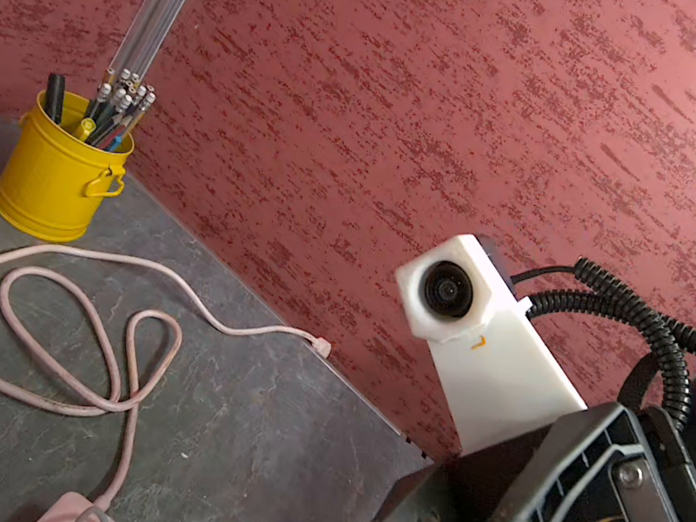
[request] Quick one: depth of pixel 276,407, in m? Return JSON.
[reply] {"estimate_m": 0.62}
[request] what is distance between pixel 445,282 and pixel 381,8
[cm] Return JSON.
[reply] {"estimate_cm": 60}
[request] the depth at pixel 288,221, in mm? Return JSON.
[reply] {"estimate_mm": 808}
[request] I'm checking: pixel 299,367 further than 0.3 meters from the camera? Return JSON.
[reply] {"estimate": true}
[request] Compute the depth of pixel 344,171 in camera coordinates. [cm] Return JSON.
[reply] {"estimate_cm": 77}
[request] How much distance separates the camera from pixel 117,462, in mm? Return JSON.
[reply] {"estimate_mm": 451}
